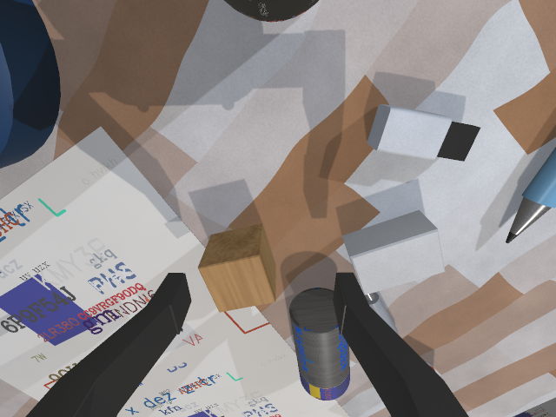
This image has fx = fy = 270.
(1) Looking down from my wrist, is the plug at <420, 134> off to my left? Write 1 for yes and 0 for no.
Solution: 0
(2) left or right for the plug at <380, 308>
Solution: right
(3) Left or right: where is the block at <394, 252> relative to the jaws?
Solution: right
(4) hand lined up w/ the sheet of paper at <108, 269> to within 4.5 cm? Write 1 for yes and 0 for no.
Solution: 0
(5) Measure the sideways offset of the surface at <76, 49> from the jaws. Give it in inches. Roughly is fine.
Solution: 3 in left
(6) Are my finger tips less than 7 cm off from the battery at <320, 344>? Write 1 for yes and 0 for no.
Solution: 1
